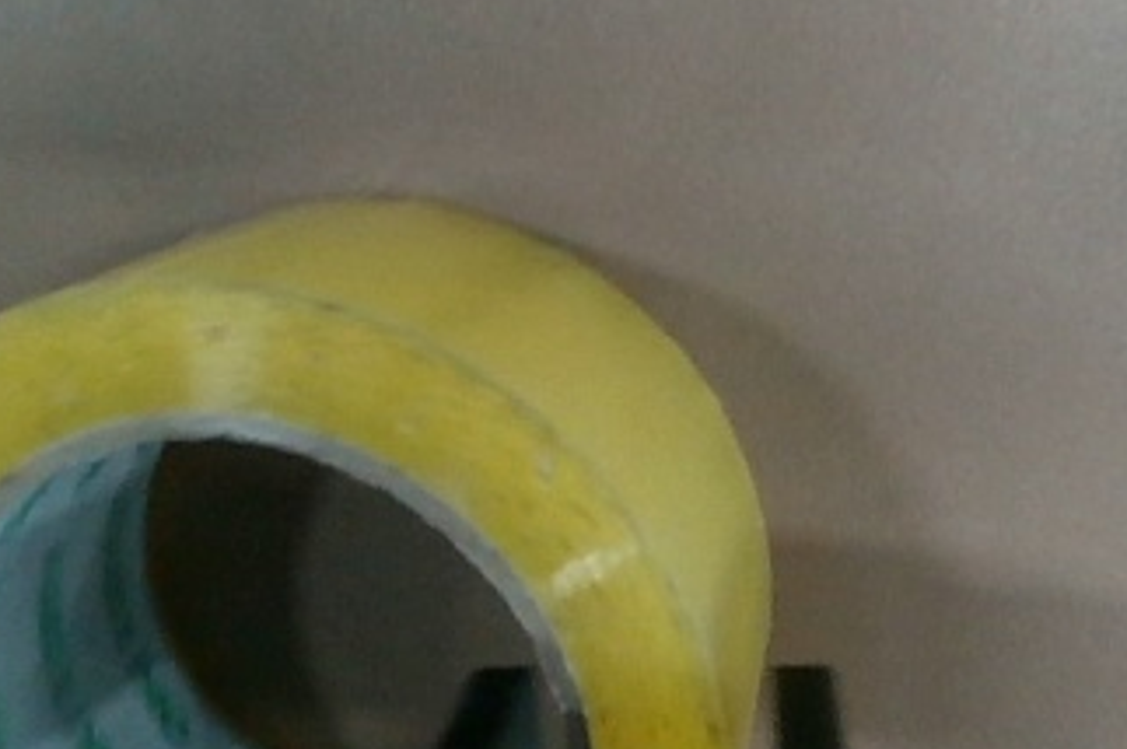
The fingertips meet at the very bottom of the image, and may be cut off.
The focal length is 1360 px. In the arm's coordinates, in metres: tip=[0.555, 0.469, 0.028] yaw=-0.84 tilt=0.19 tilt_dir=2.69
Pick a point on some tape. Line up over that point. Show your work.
Tape: pixel (316, 418)
Where the gripper would land: (654, 736)
Offset right in the image ≈ -0.026 m
Offset up in the image ≈ 0.049 m
Image right, in the arm's axes = (cos(yaw), sin(yaw)) = (cos(-0.84), sin(-0.84)) = (0.667, -0.745)
Image up, in the arm's axes = (-sin(yaw), cos(yaw)) = (0.745, 0.667)
Move = offset right · image right + offset up · image up = -0.026 · (0.667, -0.745) + 0.049 · (0.745, 0.667) = (0.019, 0.052) m
Target = tip + move = (0.555, 0.469) + (0.019, 0.052) = (0.574, 0.521) m
Length of the move = √(0.019² + 0.052²) = 0.055 m
Already lined up (within 0.02 m)? 0.055 ≥ 0.02, so no
